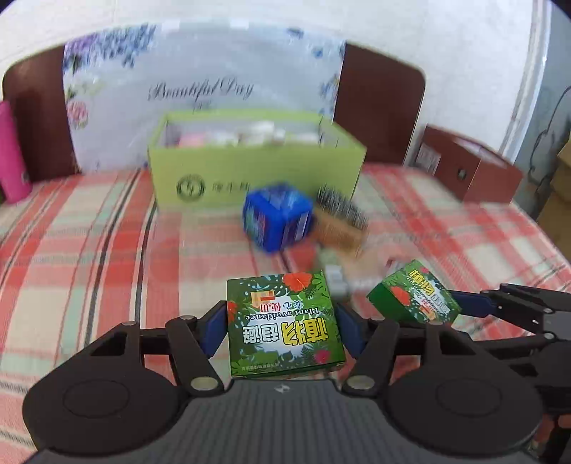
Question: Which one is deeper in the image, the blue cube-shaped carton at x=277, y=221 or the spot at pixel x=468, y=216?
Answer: the spot at pixel x=468, y=216

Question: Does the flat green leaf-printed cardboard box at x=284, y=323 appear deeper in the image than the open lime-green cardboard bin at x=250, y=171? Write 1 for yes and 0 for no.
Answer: 0

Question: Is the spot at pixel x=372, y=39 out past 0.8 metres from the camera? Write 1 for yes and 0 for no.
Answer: 0

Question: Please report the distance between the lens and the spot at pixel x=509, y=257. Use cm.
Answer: approximately 37.2 centimetres

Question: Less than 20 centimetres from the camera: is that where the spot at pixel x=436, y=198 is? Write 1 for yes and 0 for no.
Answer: 0

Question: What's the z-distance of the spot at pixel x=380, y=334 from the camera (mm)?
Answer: approximately 90 millimetres

